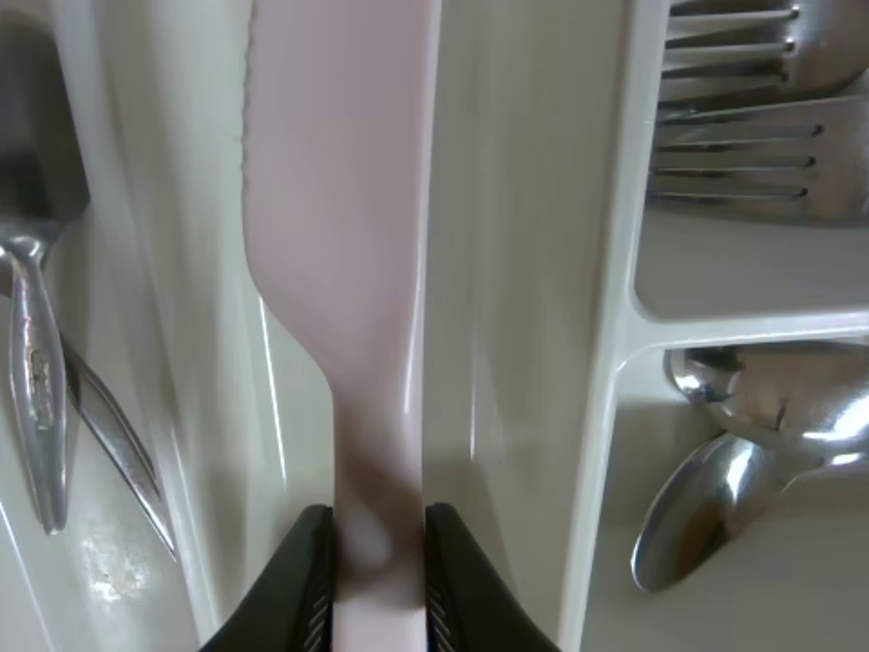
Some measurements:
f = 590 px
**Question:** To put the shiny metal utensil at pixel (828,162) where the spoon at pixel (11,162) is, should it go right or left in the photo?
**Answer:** left

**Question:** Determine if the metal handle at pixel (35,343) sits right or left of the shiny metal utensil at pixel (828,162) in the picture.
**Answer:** left

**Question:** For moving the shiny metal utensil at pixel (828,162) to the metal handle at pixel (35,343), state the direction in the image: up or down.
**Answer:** down

